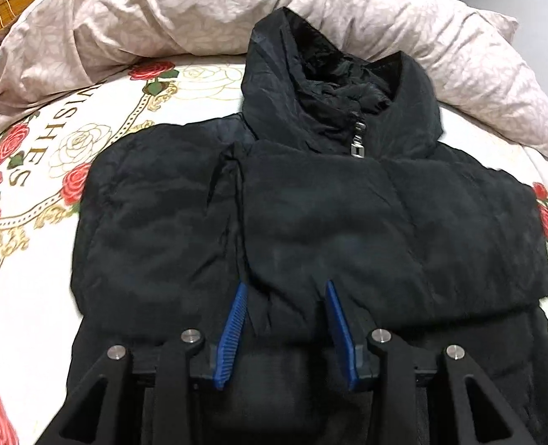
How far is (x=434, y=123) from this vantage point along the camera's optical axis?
0.827ft

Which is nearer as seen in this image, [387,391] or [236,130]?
[387,391]

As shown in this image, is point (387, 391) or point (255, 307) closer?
point (387, 391)

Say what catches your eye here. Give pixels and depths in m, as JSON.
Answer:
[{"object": "black jacket", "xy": [313, 226], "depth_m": 0.144}]

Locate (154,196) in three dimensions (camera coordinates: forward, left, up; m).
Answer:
(0.158, 0.080, 0.017)

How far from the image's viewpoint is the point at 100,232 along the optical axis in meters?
0.144

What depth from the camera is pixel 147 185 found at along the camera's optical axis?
0.529ft

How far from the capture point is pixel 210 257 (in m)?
0.145

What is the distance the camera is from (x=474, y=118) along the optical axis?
429mm

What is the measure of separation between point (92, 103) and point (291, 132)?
351 millimetres

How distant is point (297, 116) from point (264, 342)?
0.697ft

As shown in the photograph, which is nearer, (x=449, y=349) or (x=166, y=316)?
(x=449, y=349)

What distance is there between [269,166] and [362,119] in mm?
136

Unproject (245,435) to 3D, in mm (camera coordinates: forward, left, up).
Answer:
(104, 17, -117)

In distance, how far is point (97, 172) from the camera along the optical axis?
6.74 inches

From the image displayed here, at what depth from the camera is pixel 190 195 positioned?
0.532ft

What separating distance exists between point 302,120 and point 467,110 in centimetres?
46.5

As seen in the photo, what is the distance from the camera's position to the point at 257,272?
0.135m
